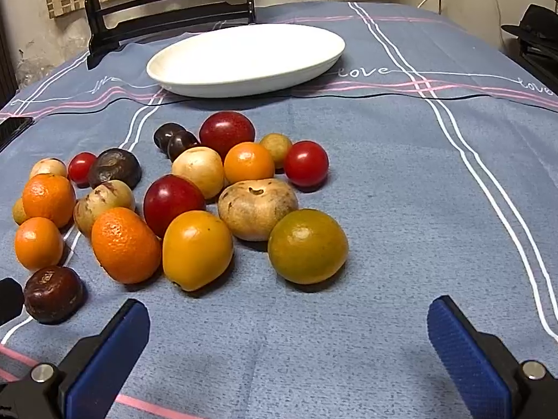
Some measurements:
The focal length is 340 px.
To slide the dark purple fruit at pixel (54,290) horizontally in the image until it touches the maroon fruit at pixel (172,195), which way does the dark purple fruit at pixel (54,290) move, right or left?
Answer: Right.
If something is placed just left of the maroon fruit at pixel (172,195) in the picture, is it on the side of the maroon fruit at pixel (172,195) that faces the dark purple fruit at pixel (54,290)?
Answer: Yes.
